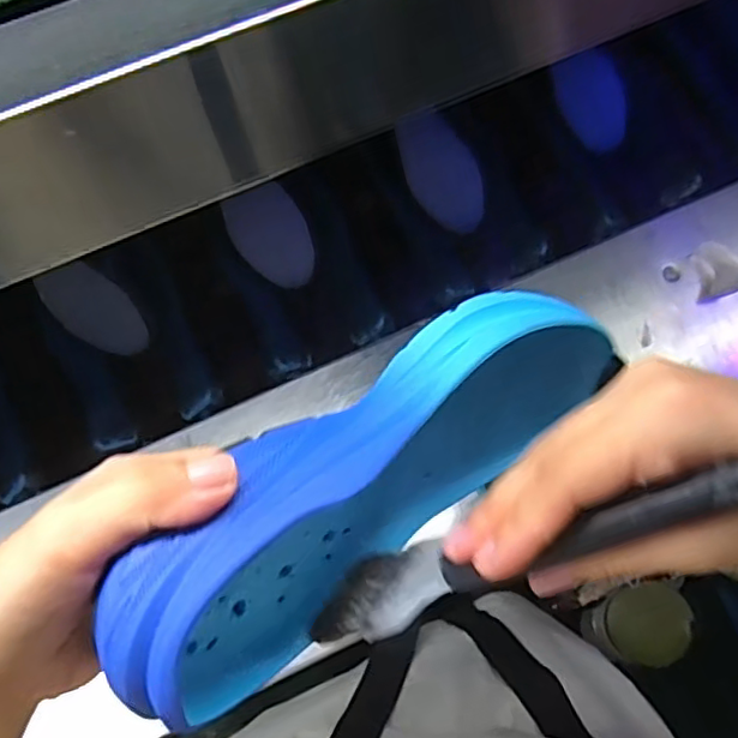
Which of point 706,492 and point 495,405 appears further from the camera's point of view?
point 495,405

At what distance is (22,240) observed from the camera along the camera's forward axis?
69.2 cm

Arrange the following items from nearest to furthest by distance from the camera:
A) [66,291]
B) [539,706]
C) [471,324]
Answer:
[471,324], [539,706], [66,291]

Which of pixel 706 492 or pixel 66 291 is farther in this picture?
pixel 66 291

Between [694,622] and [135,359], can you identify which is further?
[135,359]

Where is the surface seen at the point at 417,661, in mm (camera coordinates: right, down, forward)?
(37, 226, 538)

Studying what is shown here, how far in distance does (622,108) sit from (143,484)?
2.601 feet

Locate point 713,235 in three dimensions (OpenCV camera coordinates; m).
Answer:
(0.358, -0.137, 0.759)

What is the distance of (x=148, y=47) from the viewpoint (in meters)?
0.282

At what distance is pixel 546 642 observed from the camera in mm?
540

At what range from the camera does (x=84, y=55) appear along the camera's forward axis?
0.281 meters

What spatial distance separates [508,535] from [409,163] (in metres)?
0.626

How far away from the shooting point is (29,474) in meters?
0.701

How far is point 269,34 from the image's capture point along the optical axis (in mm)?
713

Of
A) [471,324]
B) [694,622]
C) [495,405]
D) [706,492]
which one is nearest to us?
[706,492]

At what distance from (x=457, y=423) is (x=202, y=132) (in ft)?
1.600

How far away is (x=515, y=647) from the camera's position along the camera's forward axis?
0.523 m

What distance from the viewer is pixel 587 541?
0.695 ft

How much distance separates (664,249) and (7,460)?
695 mm

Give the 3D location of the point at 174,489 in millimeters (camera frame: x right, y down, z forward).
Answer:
(-54, 33, 196)

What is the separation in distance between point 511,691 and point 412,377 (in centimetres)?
30.1

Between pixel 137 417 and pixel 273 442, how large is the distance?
0.539 meters

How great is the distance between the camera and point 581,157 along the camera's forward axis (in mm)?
822
